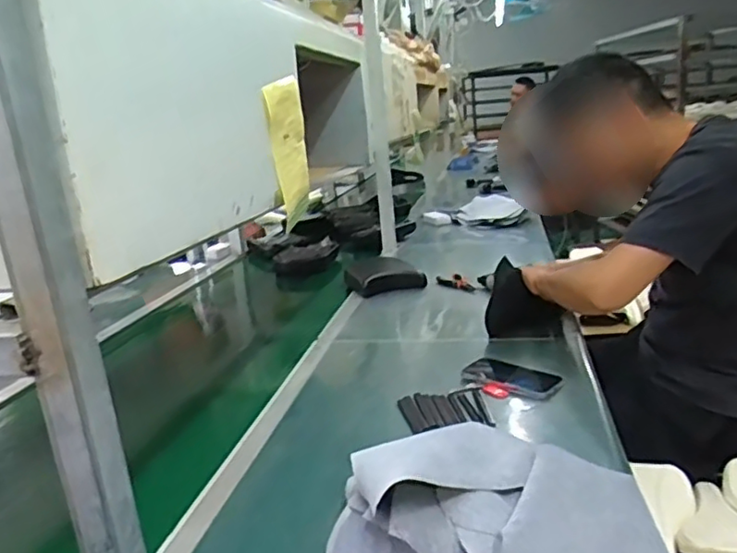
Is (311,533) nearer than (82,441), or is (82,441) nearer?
(82,441)

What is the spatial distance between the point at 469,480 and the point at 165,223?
0.432 metres

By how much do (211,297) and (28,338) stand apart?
5.599 ft

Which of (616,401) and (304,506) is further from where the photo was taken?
(616,401)

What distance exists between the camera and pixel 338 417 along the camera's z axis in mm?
1024

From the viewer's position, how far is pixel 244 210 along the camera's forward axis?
859mm

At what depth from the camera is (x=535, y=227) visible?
95.84 inches

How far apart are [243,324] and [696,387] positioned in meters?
1.595

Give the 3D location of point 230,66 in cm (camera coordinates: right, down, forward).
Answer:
(-18.3, -28.0, 85.3)

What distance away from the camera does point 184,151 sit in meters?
0.778

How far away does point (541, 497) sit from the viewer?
24.02 inches

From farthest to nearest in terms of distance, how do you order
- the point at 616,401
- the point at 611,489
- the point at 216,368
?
the point at 216,368 → the point at 616,401 → the point at 611,489

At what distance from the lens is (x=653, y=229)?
1.071m

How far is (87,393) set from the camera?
552mm

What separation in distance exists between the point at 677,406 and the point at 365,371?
78.8 centimetres

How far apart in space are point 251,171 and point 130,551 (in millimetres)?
510

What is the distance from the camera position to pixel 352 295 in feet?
5.449

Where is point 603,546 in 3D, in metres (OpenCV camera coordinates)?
(0.223, 0.257, 0.600)

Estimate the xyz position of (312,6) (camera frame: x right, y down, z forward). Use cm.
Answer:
(-12.7, -60.7, 143.9)

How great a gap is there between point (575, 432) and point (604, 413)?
0.064 m

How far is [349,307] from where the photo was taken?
1.633 meters

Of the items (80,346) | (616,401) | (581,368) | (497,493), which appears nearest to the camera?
(80,346)
